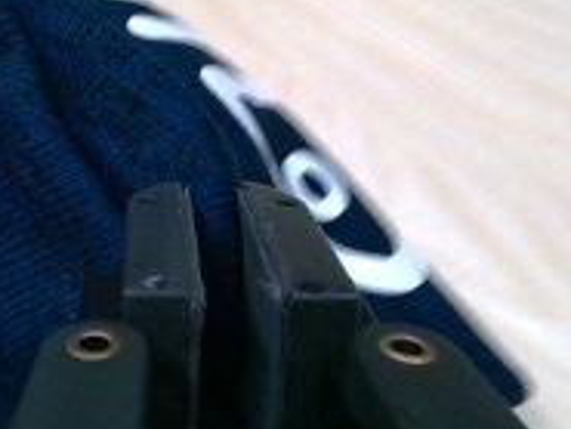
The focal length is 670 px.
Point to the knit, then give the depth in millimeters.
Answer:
(32, 128), 91 millimeters

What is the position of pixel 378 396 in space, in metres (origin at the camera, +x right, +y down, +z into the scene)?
(0.008, 0.016, 0.064)

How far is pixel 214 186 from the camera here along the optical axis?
95mm

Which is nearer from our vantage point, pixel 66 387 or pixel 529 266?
pixel 66 387

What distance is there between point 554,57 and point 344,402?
9.58 inches

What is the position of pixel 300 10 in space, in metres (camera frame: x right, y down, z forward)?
(0.005, -0.085, 0.283)

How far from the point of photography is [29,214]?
9.1cm

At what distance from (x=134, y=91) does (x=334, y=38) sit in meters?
0.189

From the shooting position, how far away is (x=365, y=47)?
27.3 cm

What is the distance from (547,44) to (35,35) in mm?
231

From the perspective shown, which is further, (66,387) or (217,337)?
(217,337)

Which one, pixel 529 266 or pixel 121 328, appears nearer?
pixel 121 328

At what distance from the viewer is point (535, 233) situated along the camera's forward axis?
0.230 m

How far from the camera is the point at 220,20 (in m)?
0.276

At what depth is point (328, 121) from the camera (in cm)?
24.8

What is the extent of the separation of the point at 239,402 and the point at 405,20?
0.228 meters

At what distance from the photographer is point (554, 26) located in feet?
0.953

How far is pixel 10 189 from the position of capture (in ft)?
0.299
